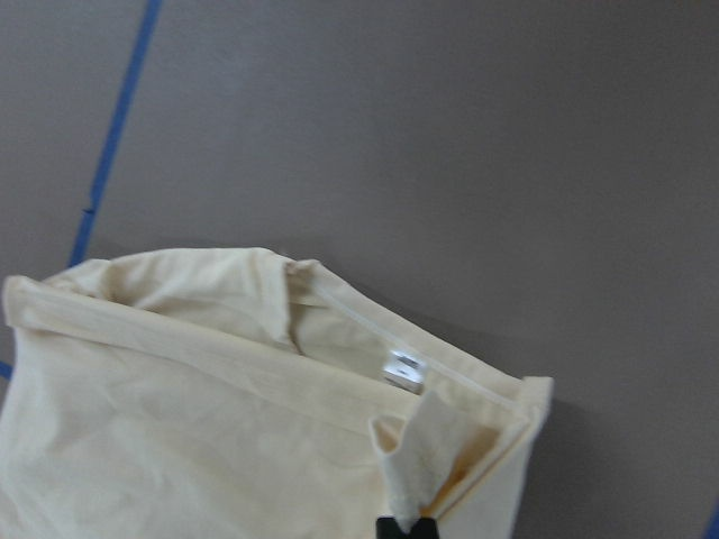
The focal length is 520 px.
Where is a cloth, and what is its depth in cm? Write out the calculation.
Pixel: (198, 393)
Edges: (8, 393), (549, 393)
Apparent span = 549 − 8 = 541 px
True span ≈ 30.2 cm
Distance from the camera = focal length × true span ÷ apparent span = 520 × 30.2 ÷ 541 = 29.0 cm
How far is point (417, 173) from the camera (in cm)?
29.1
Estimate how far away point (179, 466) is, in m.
0.277
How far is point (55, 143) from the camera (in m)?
0.342
